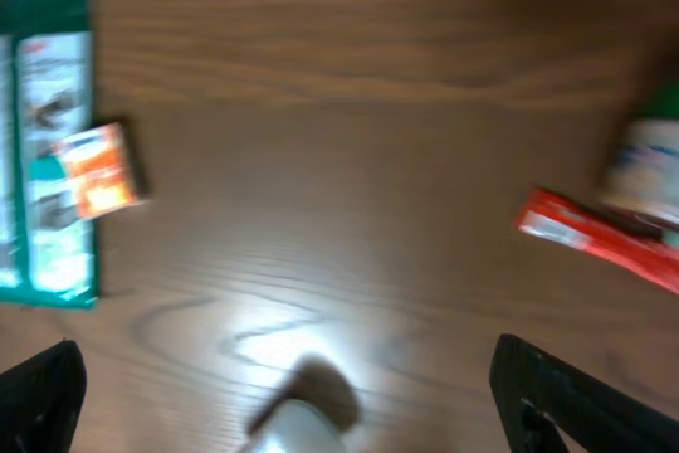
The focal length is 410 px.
How wide does the hand have to open to take the orange box at 92,152? Reply in plain English.
The true width of the orange box at 92,152 is 5.2cm.
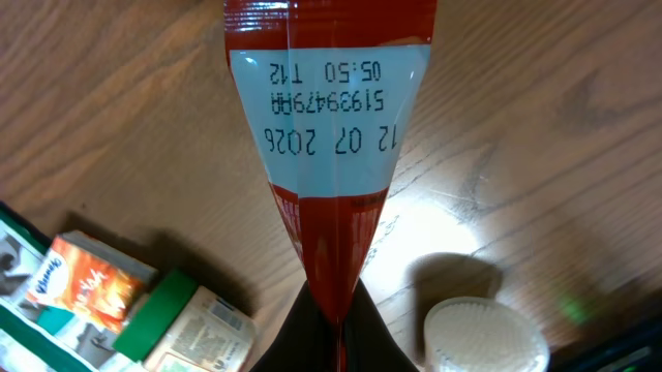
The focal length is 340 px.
How wide does the hand have to open to take the packet at 90,279? Reply in plain English.
The true width of the packet at 90,279 is 7.0cm.
